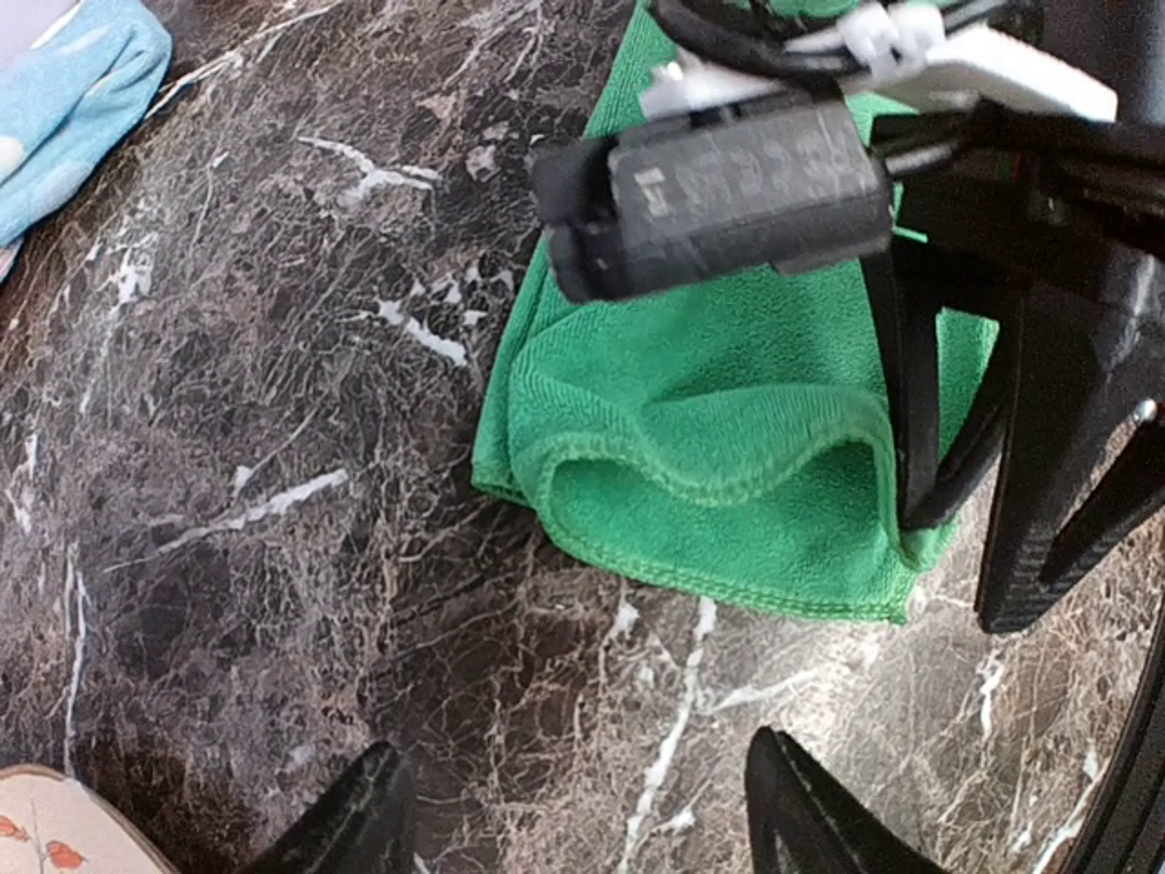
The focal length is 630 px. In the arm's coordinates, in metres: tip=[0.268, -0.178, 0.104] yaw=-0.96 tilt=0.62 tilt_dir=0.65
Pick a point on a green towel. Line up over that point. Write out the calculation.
Green towel: pixel (694, 437)
Where the gripper would land: (587, 674)
Error right in the image ≈ 0.029 m
Error up in the image ≈ 0.068 m
Image right, in the arm's axes = (cos(yaw), sin(yaw)) = (cos(-0.96), sin(-0.96)) = (0.574, -0.819)
Image up, in the arm's axes = (-sin(yaw), cos(yaw)) = (0.819, 0.574)
Move = error right × image right + error up × image up = 0.029 × (0.574, -0.819) + 0.068 × (0.819, 0.574) = (0.072, 0.015) m
Goal = tip + move = (0.268, -0.178) + (0.072, 0.015) = (0.340, -0.163) m
Length of the move = √(0.072² + 0.015²) = 0.074 m
Lined up to begin with (within 0.02 m)? 0.074 ≥ 0.02, so no
